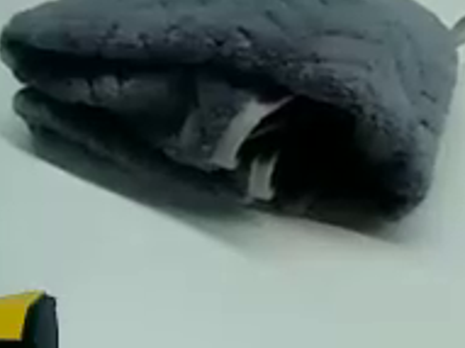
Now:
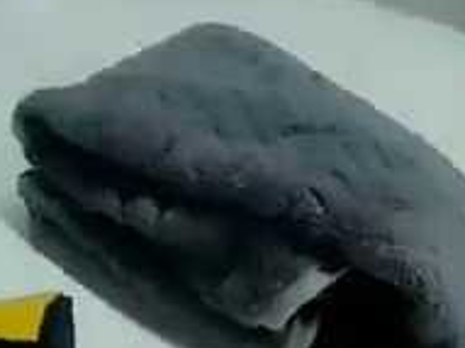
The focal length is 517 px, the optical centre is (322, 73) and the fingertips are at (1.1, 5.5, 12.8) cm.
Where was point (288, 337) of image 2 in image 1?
[247, 175]
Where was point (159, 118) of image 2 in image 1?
[112, 6]
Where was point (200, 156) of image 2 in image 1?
[144, 26]
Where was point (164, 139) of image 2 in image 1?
[112, 20]
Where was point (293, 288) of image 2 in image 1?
[235, 121]
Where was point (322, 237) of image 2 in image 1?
[250, 67]
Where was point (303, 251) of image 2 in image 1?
[240, 86]
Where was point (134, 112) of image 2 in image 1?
[91, 8]
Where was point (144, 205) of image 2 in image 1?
[107, 82]
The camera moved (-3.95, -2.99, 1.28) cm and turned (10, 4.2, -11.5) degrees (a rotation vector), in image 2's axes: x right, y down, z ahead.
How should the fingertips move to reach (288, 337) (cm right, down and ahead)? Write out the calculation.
Same point in image 1: (247, 175)
Lens distortion: large, but it mostly cancels out here
Corrected for the turn = (247, 175) rotated by (-10, -4.2, 11.5) degrees = (174, 252)
Shift in x = 174 - 288 = -114 px
Pixels from centre = 174 - 322 = -148 px
Depth = (focal length * move right - pixels from centre * move ahead) / shift = (517 * (-3.95) - (-148) * 1.28) / (-114) = (-2042.15 - (-189.44)) / (-114) = -1852.71 / (-114) = 16.3 cm
Right of the camera ≈ -1.2 cm
Down from the camera ≈ 9.2 cm
Offset = (right, down, depth) - fingertips = (-1.2, 9.2, 16.3) - (1.1, 5.5, 12.8) = (-2.3, 3.7, 3.5) cm
If I closed now, would that point be between the fingertips? no
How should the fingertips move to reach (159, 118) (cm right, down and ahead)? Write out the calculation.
Same point in image 1: (112, 6)
Lens distortion: too large to triangulate
Depth by eye ≈ 19.5 cm
Right of the camera ≈ -6.4 cm
Down from the camera ≈ 1.7 cm
Offset = (right, down, depth) - fingertips = (-6.4, 1.7, 19.5) - (1.1, 5.5, 12.8) = (-7.5, -3.8, 6.7) cm
If I closed now, would that point be between the fingertips? no
